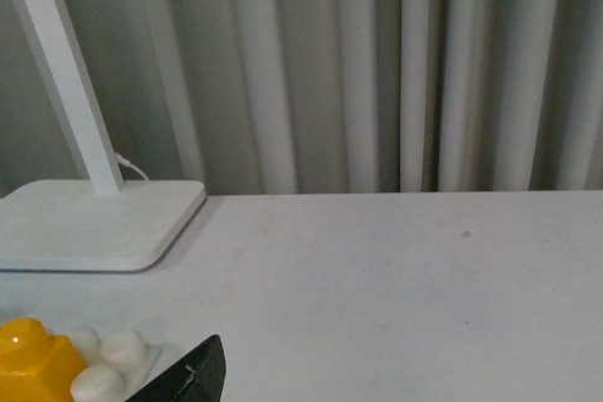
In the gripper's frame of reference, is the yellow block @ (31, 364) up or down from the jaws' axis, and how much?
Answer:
Down by 11.5 centimetres.
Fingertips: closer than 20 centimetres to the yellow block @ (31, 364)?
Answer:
Nope.
